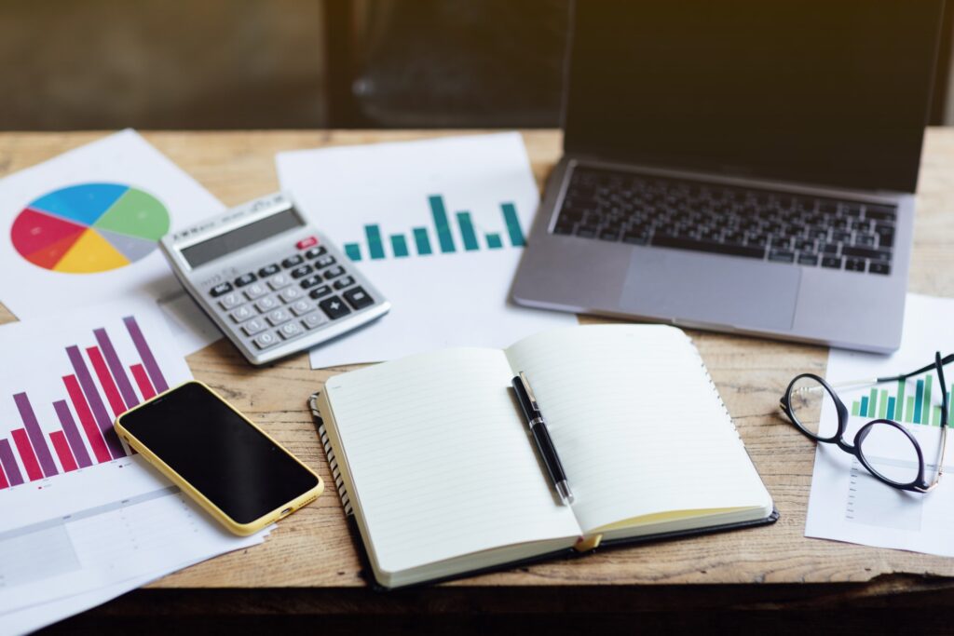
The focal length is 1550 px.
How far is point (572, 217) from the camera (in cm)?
114.4
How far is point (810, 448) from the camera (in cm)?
99.0
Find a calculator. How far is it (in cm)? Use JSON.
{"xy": [272, 278], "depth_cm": 106.8}
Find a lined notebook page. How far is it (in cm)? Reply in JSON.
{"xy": [636, 423], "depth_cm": 96.1}
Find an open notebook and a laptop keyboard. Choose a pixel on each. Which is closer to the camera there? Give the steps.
Open notebook: pixel (488, 463), depth ≈ 94.2 cm
Laptop keyboard: pixel (727, 222), depth ≈ 113.5 cm
Comparison: 94.2 < 113.5
Closer: open notebook
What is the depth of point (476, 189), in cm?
119.6
